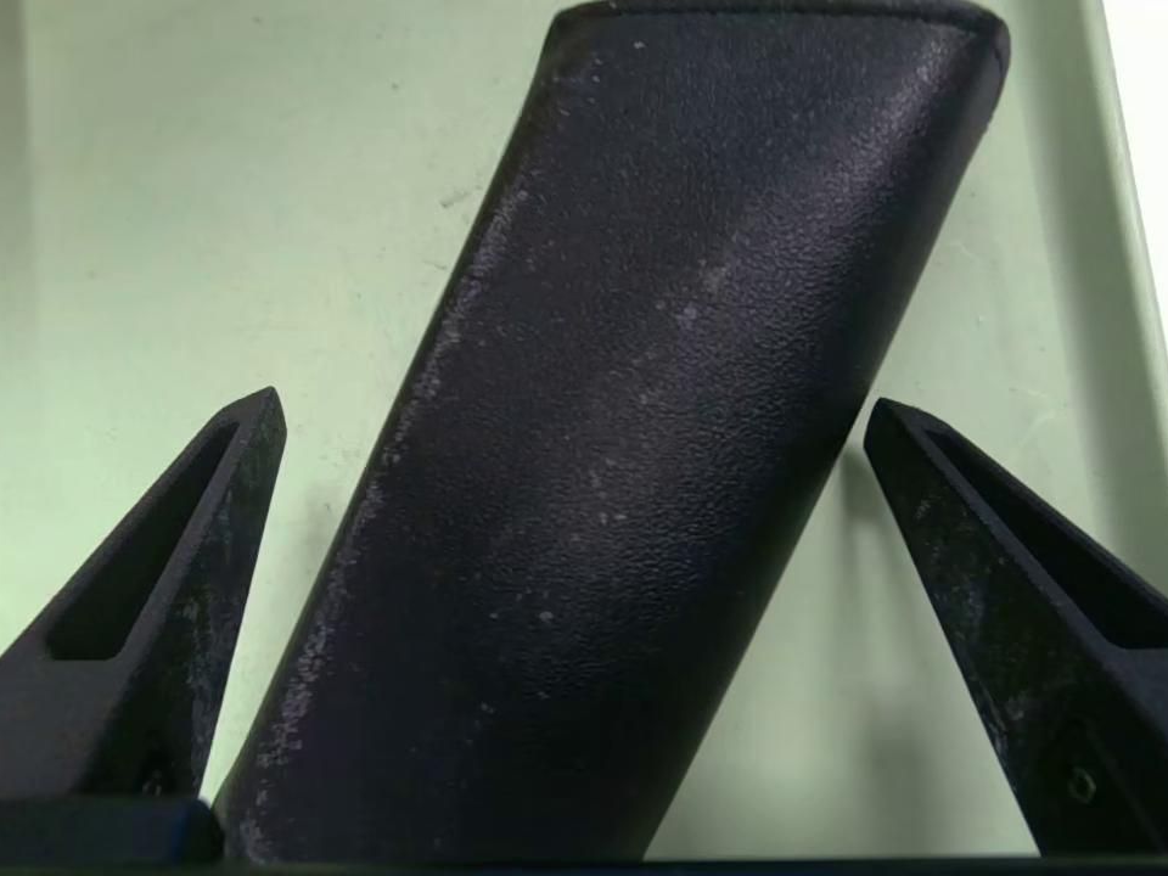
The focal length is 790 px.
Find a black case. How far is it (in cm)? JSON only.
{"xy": [619, 462], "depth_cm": 11.1}
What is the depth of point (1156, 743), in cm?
6.8
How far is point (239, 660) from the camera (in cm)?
17.4
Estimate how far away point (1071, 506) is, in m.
0.128
